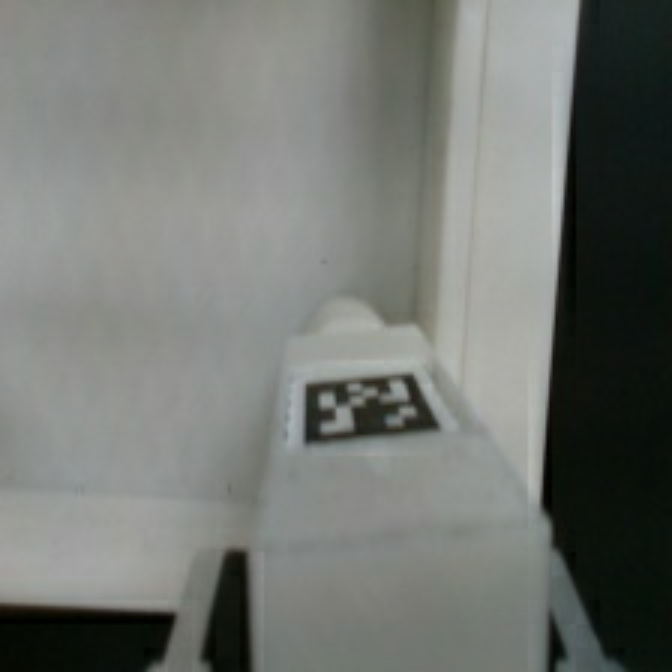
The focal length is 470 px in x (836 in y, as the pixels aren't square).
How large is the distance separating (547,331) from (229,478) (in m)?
0.093

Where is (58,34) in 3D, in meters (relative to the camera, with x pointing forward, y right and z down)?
(0.130, -0.077, -0.046)

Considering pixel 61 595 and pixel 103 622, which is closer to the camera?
pixel 61 595

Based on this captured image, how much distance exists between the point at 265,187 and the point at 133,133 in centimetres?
3.7

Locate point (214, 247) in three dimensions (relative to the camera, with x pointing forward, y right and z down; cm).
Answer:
(13.8, -3.7, -1.4)

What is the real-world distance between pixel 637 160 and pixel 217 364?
0.428 feet

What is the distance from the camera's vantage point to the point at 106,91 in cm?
13.2

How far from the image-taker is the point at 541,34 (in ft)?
0.362

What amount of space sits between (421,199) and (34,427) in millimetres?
120

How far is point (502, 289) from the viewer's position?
0.117 metres

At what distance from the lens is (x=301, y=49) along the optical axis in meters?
0.135

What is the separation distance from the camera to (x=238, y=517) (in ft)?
0.461

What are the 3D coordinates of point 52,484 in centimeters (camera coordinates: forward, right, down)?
(14.2, -8.6, 2.6)

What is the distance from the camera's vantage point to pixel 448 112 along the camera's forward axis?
0.118 metres

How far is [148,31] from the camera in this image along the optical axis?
132 millimetres

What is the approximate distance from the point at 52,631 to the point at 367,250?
11.7 cm

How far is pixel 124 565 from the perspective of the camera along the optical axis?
0.124m

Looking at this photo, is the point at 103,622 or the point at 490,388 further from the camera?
the point at 103,622

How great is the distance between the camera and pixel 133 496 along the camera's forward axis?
14.3 cm
